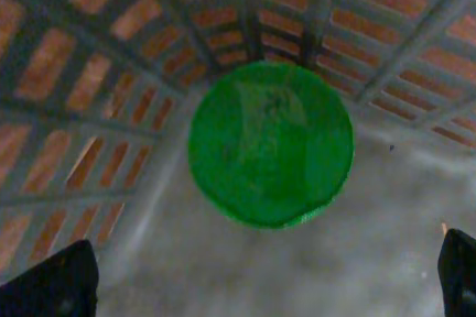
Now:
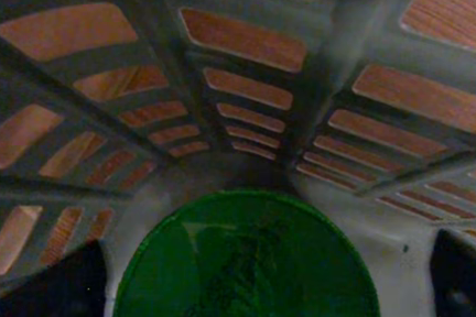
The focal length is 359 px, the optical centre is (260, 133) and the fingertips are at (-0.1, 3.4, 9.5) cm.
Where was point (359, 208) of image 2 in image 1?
[358, 113]
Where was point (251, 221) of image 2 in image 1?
[278, 81]
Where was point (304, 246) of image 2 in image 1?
[314, 94]
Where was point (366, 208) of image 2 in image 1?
[363, 113]
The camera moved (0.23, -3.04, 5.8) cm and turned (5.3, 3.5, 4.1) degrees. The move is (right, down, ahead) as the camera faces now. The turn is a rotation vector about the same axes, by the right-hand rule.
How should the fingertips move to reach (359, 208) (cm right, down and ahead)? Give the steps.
In image 1: (358, 113)
Lens distortion: small
Without the rotation = (358, 113) rotated by (-5.3, -3.5, -4.1) degrees = (334, 140)
Disparity in y = 140 - 208 = -68 px
Pixels from centre = 140 - 133 = 7 px
Depth = (focal length · move down - pixels from centre · move ahead) / disparity = (359 · (-3.04) - 7 · 5.8) / (-68) = (-1091.36 - 40.6) / (-68) = -1131.96 / (-68) = 16.6 cm
Right of the camera = (x - centre x) · depth / focal length = (359 - 260) · 16.6 / 359 = 4.6 cm
Down from the camera = (y - centre y) · depth / focal length = (208 - 133) · 16.6 / 359 = 3.5 cm
From the fingertips = (right, down, depth) - fingertips = (4.6, 3.5, 16.6) - (-0.1, 3.4, 9.5) = (4.7, 0.1, 7.1) cm
Would the fingertips close on that exact spot? no
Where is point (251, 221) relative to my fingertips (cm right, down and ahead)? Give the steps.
In image 1: (278, 81)
Lens distortion: small
Without the rotation = (278, 81) rotated by (-5.3, -3.5, -4.1) degrees = (253, 114)
Disparity in y = 114 - 221 = -107 px
Pixels from centre = 114 - 133 = -19 px
Depth = (focal length · move down - pixels from centre · move ahead) / disparity = (359 · (-3.04) - (-19) · 5.8) / (-107) = (-1091.36 - (-110.2)) / (-107) = -981.16 / (-107) = 9.2 cm
Right of the camera = (x - centre x) · depth / focal length = (251 - 260) · 9.2 / 359 = -0.2 cm
Down from the camera = (y - centre y) · depth / focal length = (221 - 133) · 9.2 / 359 = 2.3 cm
From the fingertips = (right, down, depth) - fingertips = (-0.2, 2.3, 9.2) - (-0.1, 3.4, 9.5) = (-0.1, -1.1, -0.3) cm
Would the fingertips close on that exact spot? maybe
